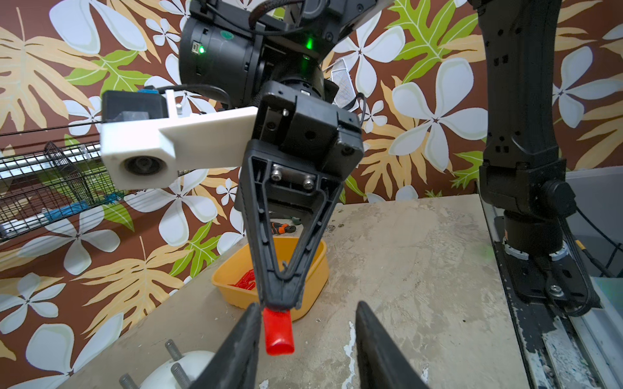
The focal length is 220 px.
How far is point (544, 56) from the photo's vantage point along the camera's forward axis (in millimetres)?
241

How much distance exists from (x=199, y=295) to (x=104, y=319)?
0.683 feet

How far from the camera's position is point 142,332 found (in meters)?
0.484

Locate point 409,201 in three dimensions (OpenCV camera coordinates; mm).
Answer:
(291, 27, 633)

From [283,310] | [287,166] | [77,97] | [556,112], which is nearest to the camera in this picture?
[283,310]

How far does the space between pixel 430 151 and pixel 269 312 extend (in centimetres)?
66.4

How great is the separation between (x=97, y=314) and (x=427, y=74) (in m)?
0.964

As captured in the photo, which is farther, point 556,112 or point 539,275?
point 556,112

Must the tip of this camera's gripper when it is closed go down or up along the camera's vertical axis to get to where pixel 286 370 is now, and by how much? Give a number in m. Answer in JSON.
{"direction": "down", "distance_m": 0.182}

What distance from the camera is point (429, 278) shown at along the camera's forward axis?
0.367m

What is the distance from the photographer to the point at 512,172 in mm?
293

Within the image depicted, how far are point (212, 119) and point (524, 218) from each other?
419 mm

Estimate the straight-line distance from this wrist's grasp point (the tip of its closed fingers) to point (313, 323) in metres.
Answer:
0.304

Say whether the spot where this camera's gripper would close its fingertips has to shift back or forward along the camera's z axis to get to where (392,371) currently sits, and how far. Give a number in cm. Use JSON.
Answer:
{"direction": "back", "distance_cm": 3.5}

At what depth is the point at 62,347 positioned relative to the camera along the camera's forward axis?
0.453m

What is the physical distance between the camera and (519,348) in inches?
9.53

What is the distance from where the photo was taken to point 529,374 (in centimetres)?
22.2

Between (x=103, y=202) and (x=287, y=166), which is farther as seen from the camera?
(x=103, y=202)

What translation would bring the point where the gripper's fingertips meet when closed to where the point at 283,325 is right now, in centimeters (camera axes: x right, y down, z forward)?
(-1.2, 0.7, 0.5)

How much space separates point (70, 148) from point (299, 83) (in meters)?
0.586

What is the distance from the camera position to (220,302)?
488 mm

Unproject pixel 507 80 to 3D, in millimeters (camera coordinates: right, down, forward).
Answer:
(243, -126, 267)

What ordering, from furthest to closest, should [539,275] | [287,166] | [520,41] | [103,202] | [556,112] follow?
[556,112] → [103,202] → [539,275] → [520,41] → [287,166]

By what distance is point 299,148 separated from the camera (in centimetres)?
13.4

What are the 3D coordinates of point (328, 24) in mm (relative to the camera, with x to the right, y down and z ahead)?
(16, -126, 175)

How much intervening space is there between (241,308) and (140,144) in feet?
1.379

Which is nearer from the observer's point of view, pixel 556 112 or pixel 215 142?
pixel 215 142
